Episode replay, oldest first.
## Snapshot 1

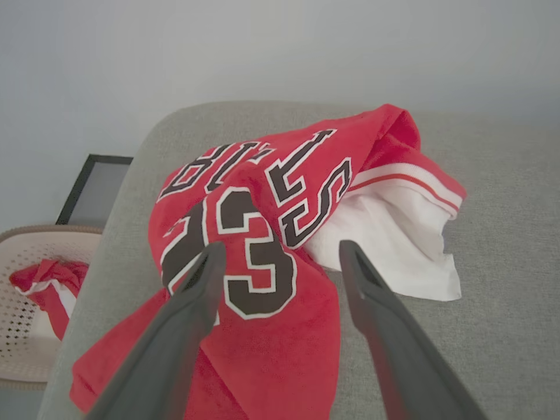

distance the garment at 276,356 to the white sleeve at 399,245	0.12 metres
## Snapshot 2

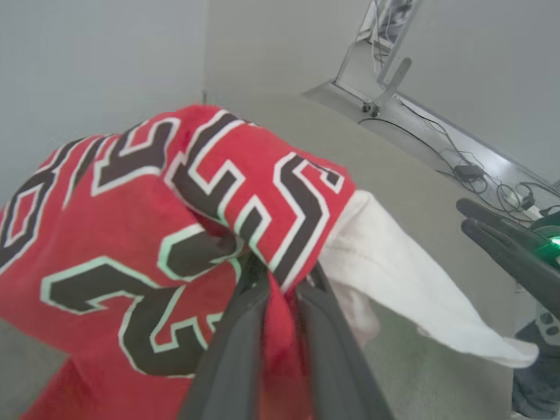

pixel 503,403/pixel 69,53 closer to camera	Pixel 503,403
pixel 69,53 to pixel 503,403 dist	0.65 metres
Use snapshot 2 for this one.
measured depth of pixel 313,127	0.57 metres
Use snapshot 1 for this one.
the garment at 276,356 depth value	0.17 metres
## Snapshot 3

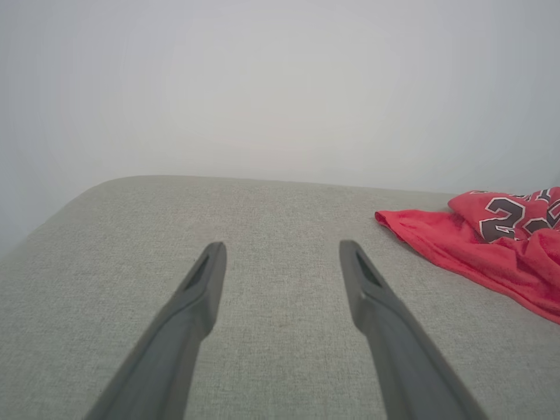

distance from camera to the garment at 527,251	0.27 metres
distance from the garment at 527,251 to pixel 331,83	0.46 metres
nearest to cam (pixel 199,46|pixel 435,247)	Pixel 435,247
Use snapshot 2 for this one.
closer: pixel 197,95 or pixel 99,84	Pixel 99,84
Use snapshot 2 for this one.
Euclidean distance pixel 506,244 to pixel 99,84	0.52 metres
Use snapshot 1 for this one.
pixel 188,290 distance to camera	0.08 metres
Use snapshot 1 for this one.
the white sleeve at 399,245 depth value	0.21 metres
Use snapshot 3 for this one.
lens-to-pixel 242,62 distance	0.57 metres
